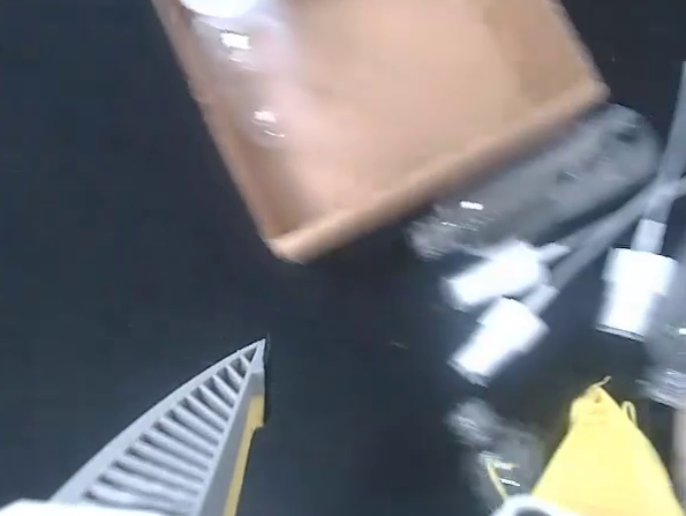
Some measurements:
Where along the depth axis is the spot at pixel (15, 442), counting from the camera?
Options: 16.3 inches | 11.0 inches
11.0 inches
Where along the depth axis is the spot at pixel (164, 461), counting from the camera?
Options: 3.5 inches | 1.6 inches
3.5 inches
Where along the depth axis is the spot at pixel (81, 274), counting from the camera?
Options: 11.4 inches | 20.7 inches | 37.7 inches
11.4 inches
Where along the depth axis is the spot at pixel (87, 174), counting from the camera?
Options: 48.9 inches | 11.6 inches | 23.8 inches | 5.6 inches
11.6 inches
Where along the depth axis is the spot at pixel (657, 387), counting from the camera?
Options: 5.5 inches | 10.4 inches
10.4 inches
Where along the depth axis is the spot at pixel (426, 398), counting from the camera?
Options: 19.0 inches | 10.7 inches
10.7 inches
